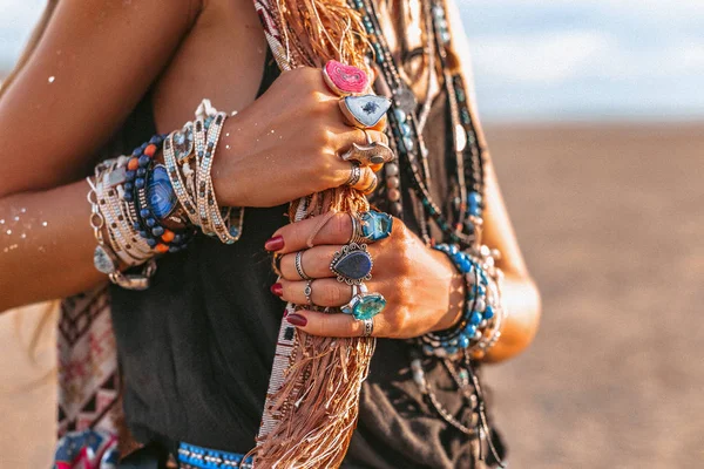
Length of the straight line joining the blue stone bracelet @ (469,308) and the beaded bracelet @ (141,201)? (Unit: mm)
Answer:
242 mm or so.
Please give distance of the pink stone ring @ (345,79) from the point at (388,204). (Unit: mm)
Answer:
About 123 mm, straight-line.
Give the 3D distance separating the point at (285,369) and the blue gemstone @ (161,194). (Unit: mm)
Answer:
The distance is about 131 mm.
